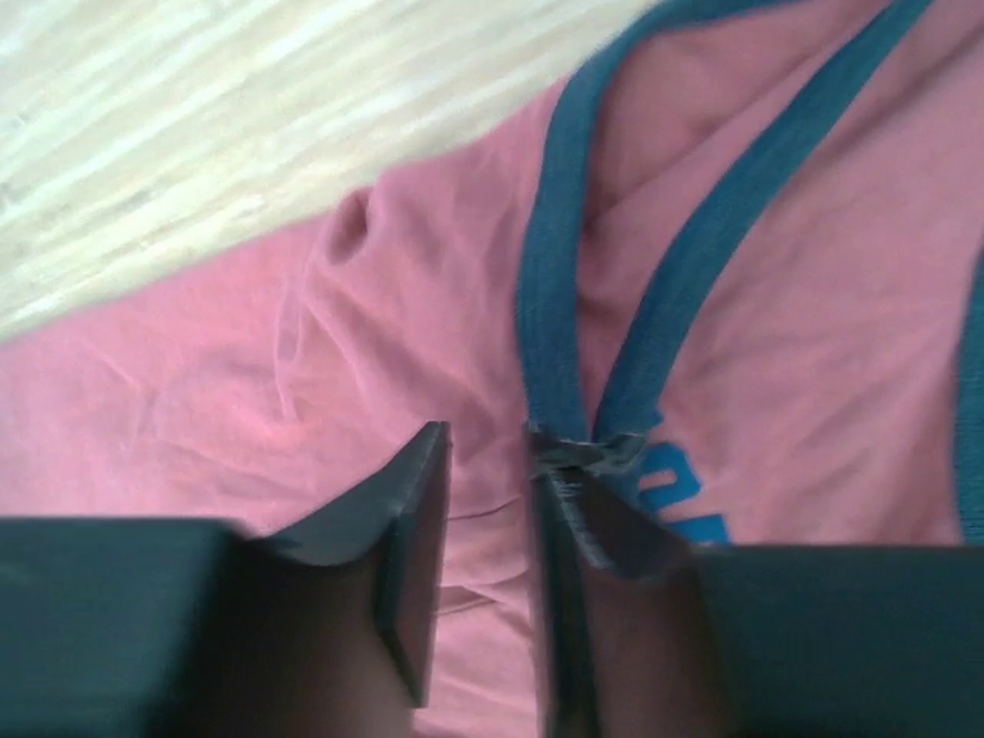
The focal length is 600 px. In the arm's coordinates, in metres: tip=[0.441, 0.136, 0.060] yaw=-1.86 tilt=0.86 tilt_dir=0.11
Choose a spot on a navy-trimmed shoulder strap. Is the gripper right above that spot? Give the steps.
Navy-trimmed shoulder strap: pixel (718, 223)
Where the gripper would land: (505, 430)
Gap right in the picture ≈ 0.051 m
Gap up in the picture ≈ 0.054 m
Picture right, in the arm's axes = (cos(yaw), sin(yaw)) = (cos(-1.86), sin(-1.86)) = (-0.285, -0.958)
Picture up, in the arm's axes = (-sin(yaw), cos(yaw)) = (0.958, -0.285)
Move = gap right × picture right + gap up × picture up = 0.051 × (-0.285, -0.958) + 0.054 × (0.958, -0.285) = (0.037, -0.064) m
New position = tip + move = (0.441, 0.136) + (0.037, -0.064) = (0.478, 0.072) m
Length of the move = √(0.037² + (-0.064)²) = 0.074 m
Lined up (within 0.02 m)? 0.074 ≥ 0.02, so no
